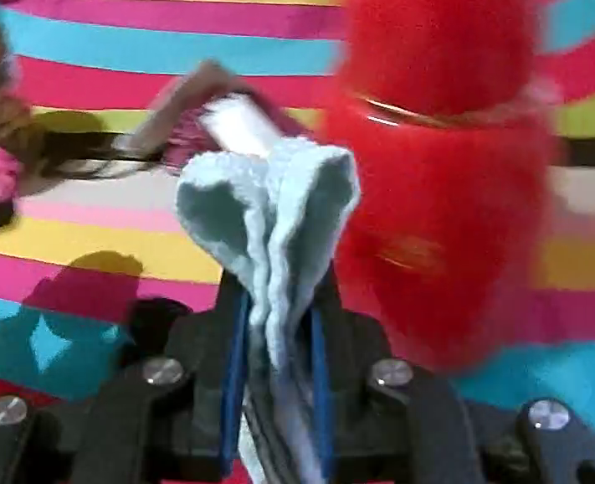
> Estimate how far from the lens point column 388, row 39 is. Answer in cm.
17.6 centimeters
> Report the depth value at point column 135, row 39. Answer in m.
0.580 meters
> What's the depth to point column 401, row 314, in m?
0.247 meters
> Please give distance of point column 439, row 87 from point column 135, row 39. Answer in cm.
51.2 centimeters
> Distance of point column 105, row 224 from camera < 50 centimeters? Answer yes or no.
yes
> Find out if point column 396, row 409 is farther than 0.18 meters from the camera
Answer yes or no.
no
